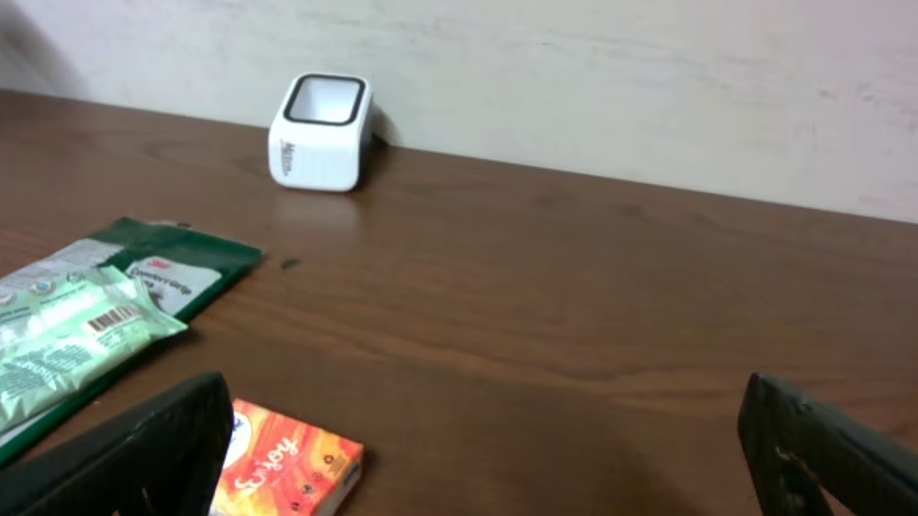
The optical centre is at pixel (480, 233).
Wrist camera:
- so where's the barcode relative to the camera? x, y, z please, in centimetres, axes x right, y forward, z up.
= (-20.9, 29.3, -4.7)
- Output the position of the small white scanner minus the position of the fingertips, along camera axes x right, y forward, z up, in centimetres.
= (-15.3, 38.8, 13.5)
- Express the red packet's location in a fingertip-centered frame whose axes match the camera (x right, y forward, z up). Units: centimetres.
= (-8.2, 12.5, -6.9)
